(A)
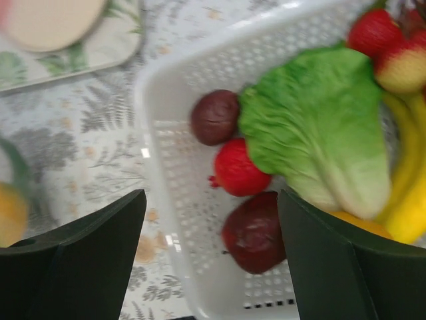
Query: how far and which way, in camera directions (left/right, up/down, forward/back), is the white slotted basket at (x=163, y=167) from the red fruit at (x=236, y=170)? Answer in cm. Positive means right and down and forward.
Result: [-7.2, -0.3, -1.0]
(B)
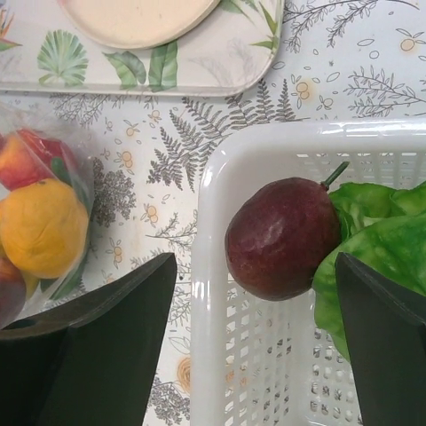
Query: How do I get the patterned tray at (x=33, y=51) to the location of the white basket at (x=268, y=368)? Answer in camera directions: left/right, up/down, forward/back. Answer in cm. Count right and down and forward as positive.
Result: [24.6, 28.5, -11.8]
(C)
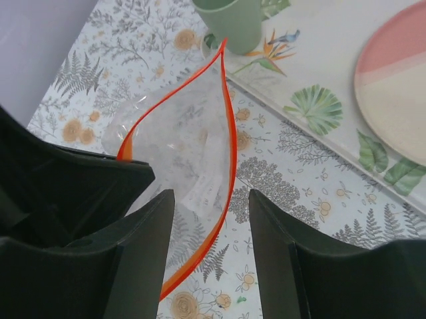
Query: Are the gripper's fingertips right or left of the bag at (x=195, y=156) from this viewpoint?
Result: right
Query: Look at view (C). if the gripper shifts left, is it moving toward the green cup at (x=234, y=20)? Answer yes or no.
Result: No.
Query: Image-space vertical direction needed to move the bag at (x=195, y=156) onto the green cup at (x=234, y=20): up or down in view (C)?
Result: up
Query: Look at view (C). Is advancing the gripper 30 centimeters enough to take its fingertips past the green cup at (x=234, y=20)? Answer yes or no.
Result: Yes.
